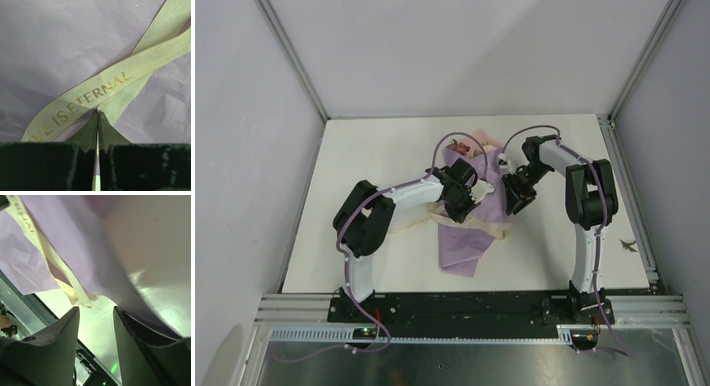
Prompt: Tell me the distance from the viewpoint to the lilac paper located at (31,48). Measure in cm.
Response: 12.5

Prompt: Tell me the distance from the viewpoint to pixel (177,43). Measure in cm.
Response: 12.4

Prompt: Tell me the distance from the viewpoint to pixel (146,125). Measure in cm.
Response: 16.8

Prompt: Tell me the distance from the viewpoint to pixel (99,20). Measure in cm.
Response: 11.3

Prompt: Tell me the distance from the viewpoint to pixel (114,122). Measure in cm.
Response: 15.4

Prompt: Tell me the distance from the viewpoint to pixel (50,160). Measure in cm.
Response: 3.1

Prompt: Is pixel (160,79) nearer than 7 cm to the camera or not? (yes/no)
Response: No.

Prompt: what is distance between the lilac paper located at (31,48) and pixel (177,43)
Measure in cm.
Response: 12.0

